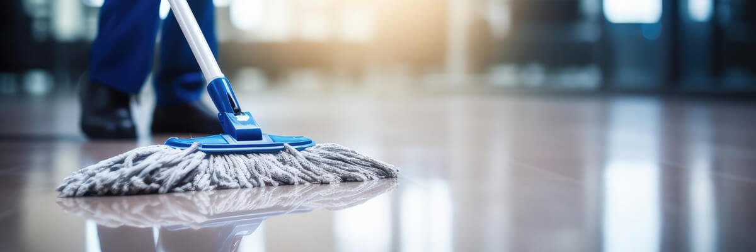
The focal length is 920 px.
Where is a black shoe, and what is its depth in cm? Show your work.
Position in the image: (185, 119)
Endpoints: (152, 117), (220, 123)
Span in the image = √((220 − 152)² + (123 − 117)²) = 68 px
True span ≈ 16.3 cm
Depth = focal length × true span / span in the image = 920 × 16.3 / 68 = 220.5 cm
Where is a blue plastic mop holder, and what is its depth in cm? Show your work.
Position in the image: (237, 128)
Endpoints: (167, 139), (314, 143)
Span in the image = √((314 − 167)² + (143 − 139)²) = 147 px
True span ≈ 22.9 cm
Depth = focal length × true span / span in the image = 920 × 22.9 / 147 = 143.3 cm
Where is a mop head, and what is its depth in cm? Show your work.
Position in the image: (219, 170)
Endpoints: (65, 179), (394, 167)
Span in the image = √((394 − 65)² + (179 − 167)²) = 329 px
True span ≈ 47.9 cm
Depth = focal length × true span / span in the image = 920 × 47.9 / 329 = 133.9 cm
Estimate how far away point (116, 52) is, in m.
2.032
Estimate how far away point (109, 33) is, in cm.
201.1
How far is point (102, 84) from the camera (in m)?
2.052
